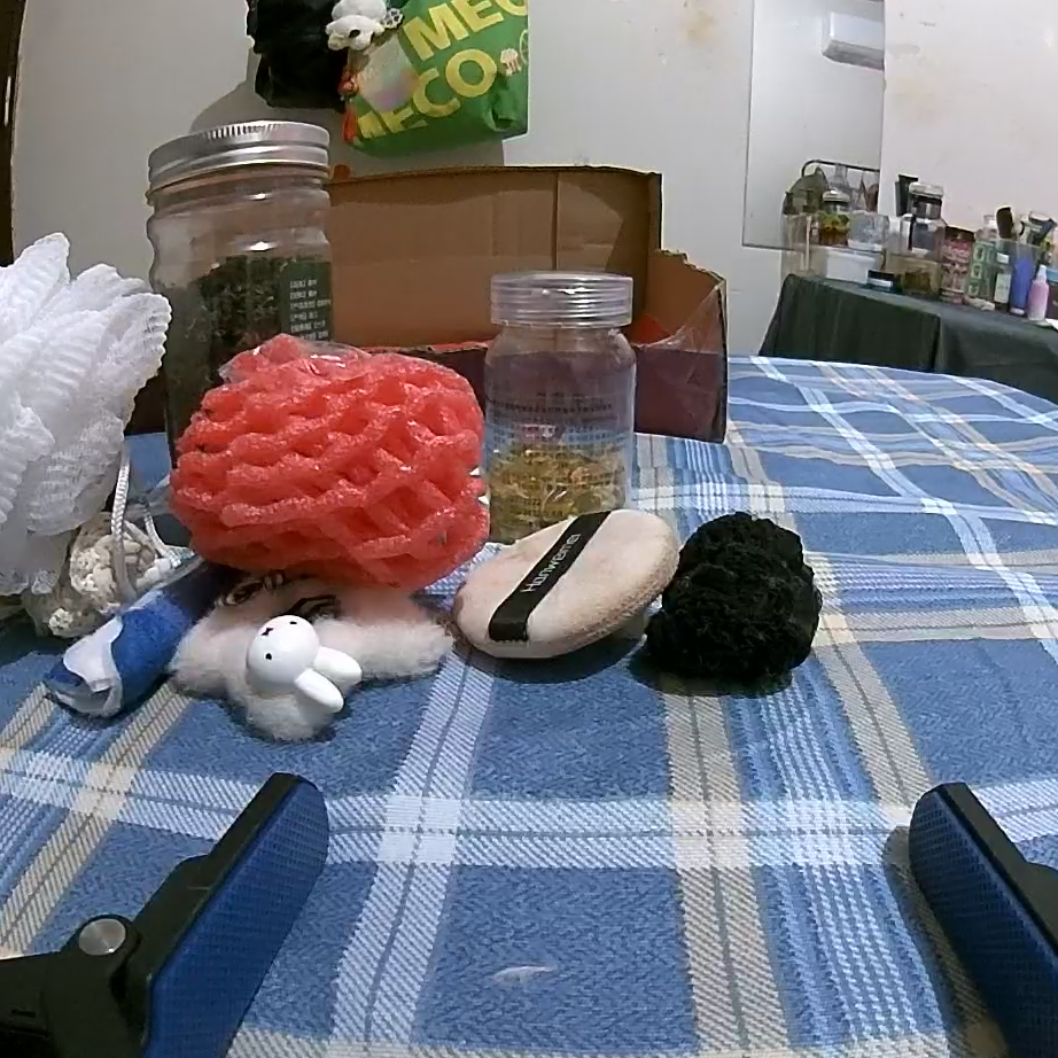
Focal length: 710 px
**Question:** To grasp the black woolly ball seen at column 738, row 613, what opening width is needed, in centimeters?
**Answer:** 3.1 cm

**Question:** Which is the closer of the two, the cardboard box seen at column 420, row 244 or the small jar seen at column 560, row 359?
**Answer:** The small jar

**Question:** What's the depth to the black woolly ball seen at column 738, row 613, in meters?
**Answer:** 0.139 m

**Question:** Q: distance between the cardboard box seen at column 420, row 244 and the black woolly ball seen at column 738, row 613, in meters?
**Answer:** 0.466 m

